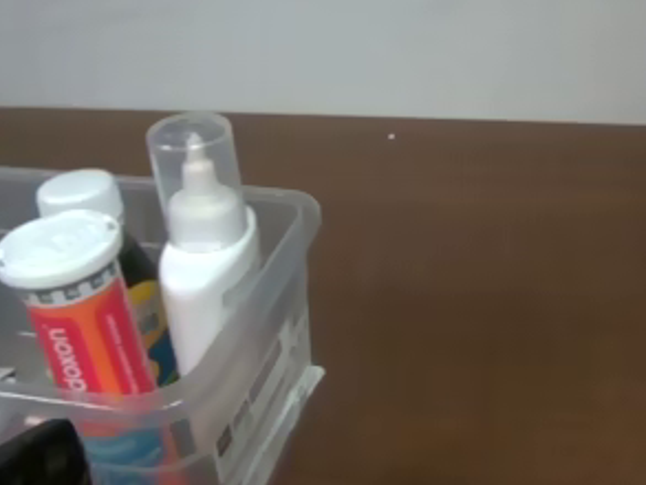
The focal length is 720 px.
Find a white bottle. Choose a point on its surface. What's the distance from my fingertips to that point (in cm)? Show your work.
Where the fingertips would meet: pixel (428, 458), depth ≈ 9.5 cm
White bottle: pixel (212, 243), depth ≈ 27.4 cm
Forward = object depth - fingertip depth = 27.4 - 9.5 = 17.9 cm
Right of the fingertips ≈ -8.3 cm
Down from the fingertips ≈ -1.7 cm
Distance = √(forward² + right² + down²) = √(17.9² + (-8.3)² + (-1.7)²) = 19.8 cm
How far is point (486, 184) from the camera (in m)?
0.53
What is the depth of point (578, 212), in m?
0.49
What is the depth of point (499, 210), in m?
0.50
